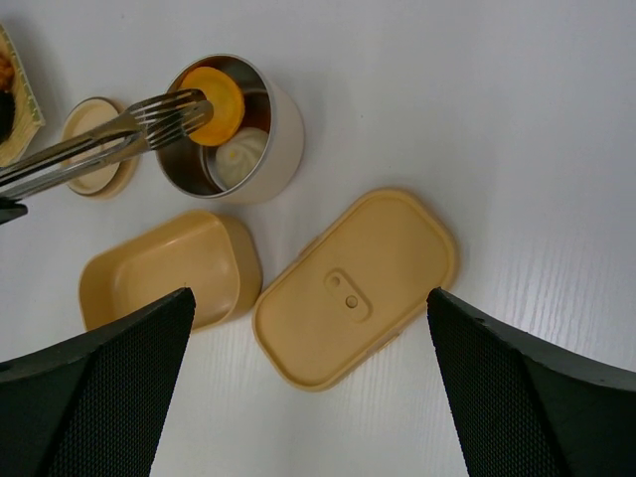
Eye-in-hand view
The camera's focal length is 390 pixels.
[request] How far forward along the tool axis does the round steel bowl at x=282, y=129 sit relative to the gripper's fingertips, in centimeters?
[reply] Approx. 17.5 centimeters.
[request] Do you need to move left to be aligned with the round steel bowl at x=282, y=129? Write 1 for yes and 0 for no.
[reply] 1
